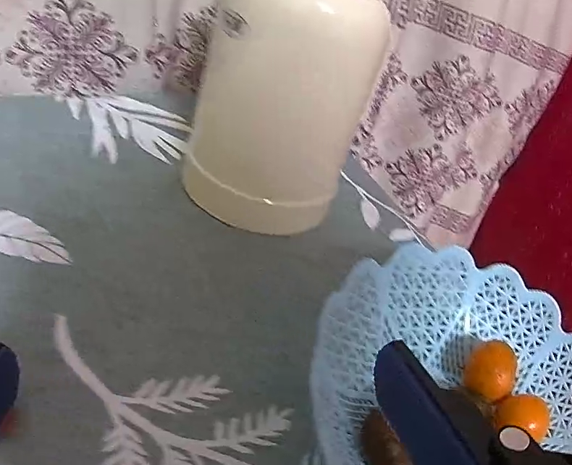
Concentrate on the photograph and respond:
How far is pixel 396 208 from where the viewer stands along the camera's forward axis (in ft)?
1.374

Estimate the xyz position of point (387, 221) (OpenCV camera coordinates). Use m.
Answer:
(0.088, -0.009, 0.379)

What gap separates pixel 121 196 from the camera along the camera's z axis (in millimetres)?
310

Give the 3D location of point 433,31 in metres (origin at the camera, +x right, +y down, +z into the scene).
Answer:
(0.247, -0.309, 0.629)

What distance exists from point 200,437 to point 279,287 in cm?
11.7

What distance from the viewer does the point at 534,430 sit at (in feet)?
0.699

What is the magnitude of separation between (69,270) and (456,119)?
0.658 metres

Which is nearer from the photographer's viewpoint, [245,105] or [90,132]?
[245,105]

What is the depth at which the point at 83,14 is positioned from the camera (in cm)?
38.8

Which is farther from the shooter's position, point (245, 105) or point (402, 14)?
point (402, 14)

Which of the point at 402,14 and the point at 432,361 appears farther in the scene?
the point at 402,14

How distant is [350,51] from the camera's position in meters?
0.263

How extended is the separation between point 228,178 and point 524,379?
253 millimetres

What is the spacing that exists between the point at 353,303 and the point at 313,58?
14.6cm

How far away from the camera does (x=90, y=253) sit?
255 millimetres

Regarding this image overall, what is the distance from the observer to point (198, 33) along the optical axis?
497mm

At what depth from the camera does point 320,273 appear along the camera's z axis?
30.9 centimetres
